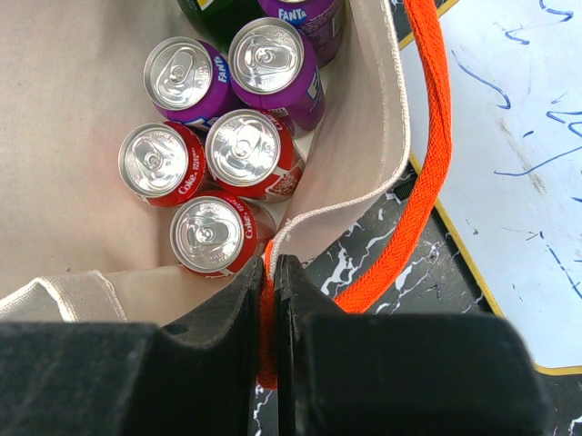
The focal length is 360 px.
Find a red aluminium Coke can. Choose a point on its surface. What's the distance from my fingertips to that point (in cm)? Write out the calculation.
Where the fingertips would meet: at (272, 261), depth ≈ 14.9 cm
Red aluminium Coke can: at (255, 163), depth ≈ 24.6 cm
Ahead = object depth - fingertip depth = 24.6 - 14.9 = 9.7 cm
Right of the fingertips ≈ -1.6 cm
Down from the fingertips ≈ -5.7 cm
Distance = sqrt(ahead^2 + right^2 + down^2) = sqrt(9.7^2 + (-1.6)^2 + (-5.7)^2) = 11.4 cm
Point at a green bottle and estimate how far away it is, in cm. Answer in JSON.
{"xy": [216, 18], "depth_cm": 27.7}
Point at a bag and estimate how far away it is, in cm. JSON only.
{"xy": [74, 99], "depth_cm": 25.9}
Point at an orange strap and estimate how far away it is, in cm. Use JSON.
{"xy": [429, 186], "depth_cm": 13.7}
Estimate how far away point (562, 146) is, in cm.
24.6
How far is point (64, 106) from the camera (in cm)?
25.4
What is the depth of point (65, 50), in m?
0.241
